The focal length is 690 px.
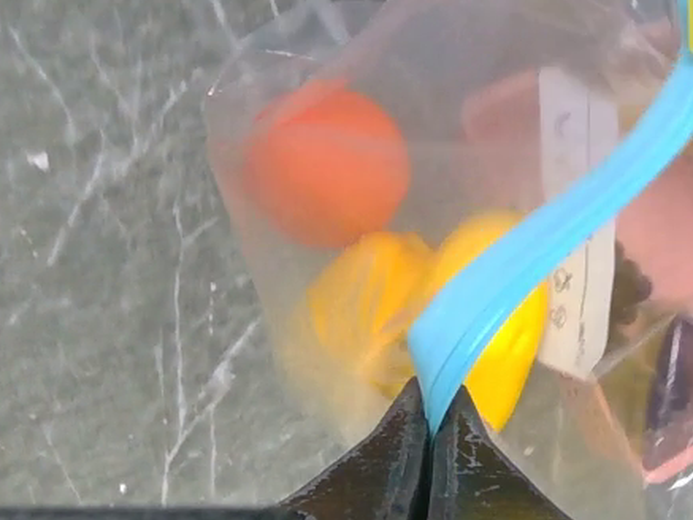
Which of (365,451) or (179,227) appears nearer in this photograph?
(365,451)

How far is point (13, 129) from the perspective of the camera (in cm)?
49.7

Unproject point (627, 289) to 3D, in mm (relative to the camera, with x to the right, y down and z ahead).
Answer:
(218, 22, 505)

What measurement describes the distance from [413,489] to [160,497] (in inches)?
16.71

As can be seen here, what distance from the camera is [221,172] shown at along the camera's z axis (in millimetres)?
511

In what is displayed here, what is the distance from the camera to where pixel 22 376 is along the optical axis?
0.472m

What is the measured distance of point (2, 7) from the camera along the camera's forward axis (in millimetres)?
509

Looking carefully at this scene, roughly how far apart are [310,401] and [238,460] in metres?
0.062

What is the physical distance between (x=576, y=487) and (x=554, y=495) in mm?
20

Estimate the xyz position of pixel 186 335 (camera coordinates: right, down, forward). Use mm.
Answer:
(-106, 52, 490)

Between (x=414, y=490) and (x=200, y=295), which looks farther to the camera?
(x=200, y=295)

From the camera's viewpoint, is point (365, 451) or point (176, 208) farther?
point (176, 208)

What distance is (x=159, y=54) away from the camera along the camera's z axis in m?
0.519

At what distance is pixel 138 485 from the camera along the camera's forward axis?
47.0 cm

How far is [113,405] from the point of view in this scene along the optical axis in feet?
1.562

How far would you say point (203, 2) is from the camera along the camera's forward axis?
530 mm

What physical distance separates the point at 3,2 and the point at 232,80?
14.9cm

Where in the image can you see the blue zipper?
(560,219)
